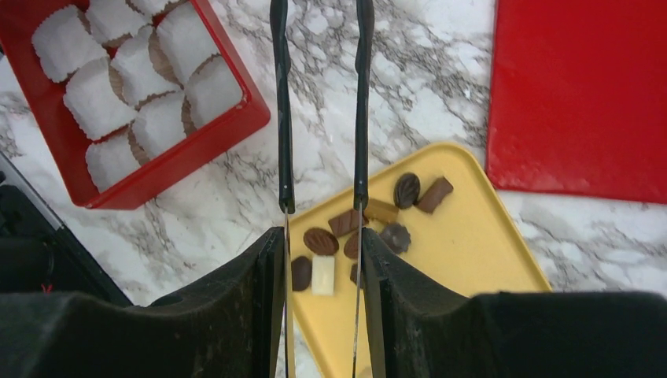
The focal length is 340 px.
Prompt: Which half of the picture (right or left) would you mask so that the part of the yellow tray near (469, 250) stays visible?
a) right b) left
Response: b)

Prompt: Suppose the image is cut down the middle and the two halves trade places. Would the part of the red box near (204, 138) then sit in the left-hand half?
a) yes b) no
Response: b)

